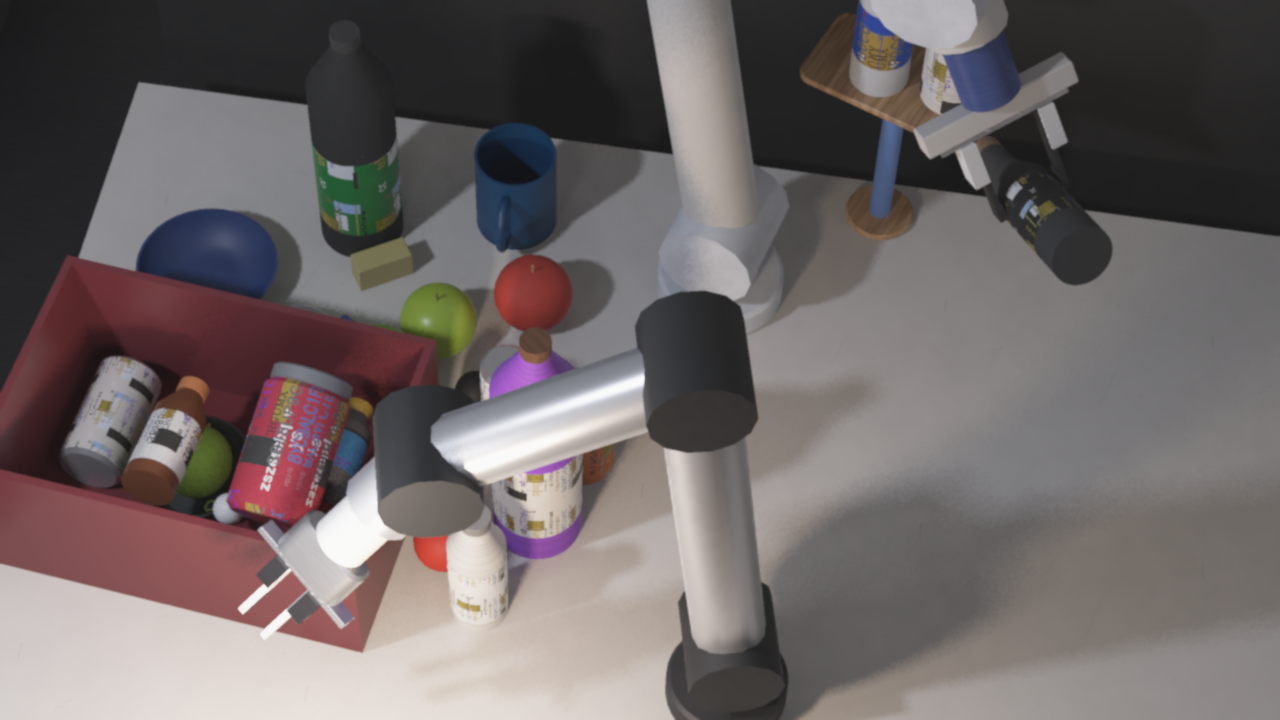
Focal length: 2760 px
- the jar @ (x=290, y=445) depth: 2.57 m
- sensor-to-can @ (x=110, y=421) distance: 2.73 m
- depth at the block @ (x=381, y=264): 2.90 m
